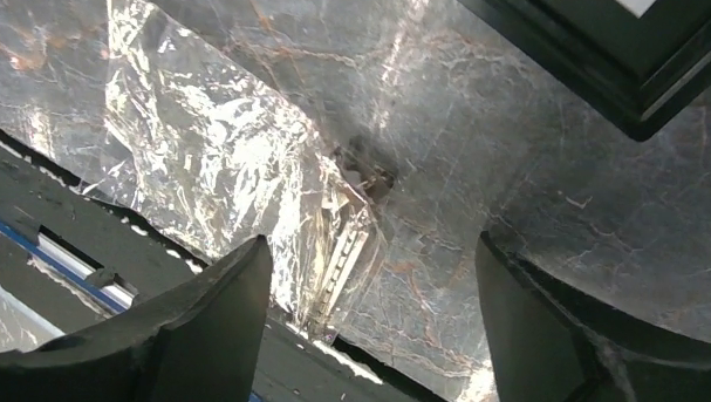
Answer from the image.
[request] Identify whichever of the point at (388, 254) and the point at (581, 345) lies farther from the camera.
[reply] the point at (388, 254)
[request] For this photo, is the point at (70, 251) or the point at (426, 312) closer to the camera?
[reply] the point at (426, 312)
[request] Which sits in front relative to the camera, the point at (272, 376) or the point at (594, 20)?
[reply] the point at (594, 20)
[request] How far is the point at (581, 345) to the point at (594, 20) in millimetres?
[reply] about 52 mm
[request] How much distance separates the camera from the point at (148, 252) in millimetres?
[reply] about 239 mm
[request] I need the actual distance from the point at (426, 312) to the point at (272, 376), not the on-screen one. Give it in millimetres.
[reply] about 97 mm
